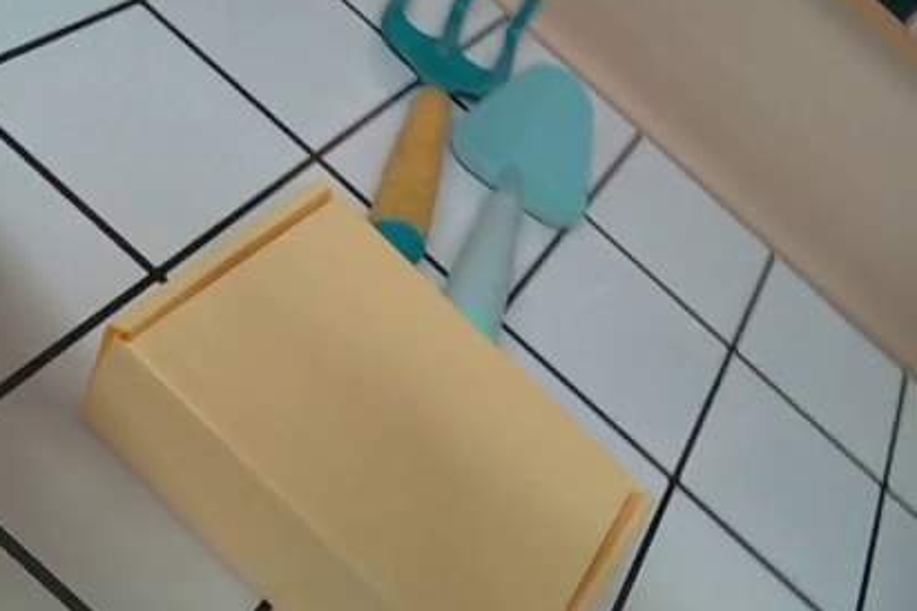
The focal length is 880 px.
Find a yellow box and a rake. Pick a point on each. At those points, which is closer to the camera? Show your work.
Yellow box: pixel (358, 458), depth ≈ 24.7 cm
Rake: pixel (436, 45), depth ≈ 43.4 cm
Depths: 24.7 < 43.4
Answer: yellow box
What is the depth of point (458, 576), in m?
0.242
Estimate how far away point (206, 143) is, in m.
0.342
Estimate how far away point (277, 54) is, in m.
0.387
